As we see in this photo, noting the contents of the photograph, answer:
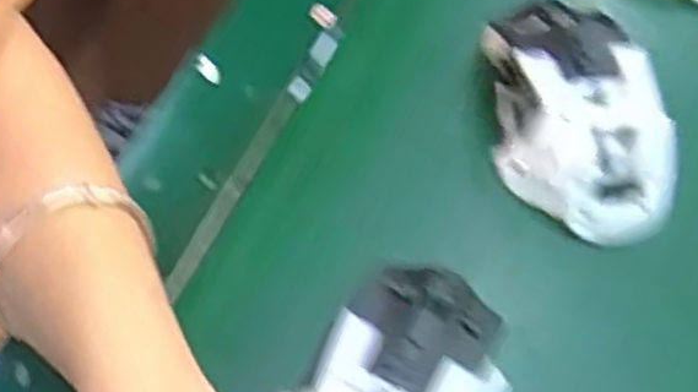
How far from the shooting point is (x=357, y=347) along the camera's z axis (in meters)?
0.332

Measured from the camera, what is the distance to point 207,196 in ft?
1.282

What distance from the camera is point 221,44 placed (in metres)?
0.429

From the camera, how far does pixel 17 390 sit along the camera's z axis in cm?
33.3

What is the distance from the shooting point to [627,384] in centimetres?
67.3

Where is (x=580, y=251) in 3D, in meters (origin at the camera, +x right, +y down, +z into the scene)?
(0.175, 0.045, 0.756)

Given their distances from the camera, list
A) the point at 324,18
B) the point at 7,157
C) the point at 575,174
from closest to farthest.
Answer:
the point at 7,157 → the point at 575,174 → the point at 324,18

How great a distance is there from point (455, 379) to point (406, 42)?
0.182m

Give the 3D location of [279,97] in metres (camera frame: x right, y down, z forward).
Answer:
(-0.033, -0.045, 0.420)

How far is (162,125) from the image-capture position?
0.400 m

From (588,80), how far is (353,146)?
0.098 metres

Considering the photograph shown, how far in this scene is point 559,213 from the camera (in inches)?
15.91

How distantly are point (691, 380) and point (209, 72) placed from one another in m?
0.405

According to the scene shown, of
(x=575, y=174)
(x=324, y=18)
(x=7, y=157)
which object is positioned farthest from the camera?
(x=324, y=18)

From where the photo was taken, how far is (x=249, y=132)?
407 millimetres

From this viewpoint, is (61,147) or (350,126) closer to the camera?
(61,147)

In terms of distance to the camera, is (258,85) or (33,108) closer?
(33,108)

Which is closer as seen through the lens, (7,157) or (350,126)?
(7,157)

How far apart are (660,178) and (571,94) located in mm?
51

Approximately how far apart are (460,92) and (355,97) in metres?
0.050

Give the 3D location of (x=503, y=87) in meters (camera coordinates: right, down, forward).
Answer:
(0.065, -0.047, 0.422)

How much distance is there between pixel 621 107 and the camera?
0.396 meters

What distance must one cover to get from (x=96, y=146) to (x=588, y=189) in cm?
20.1
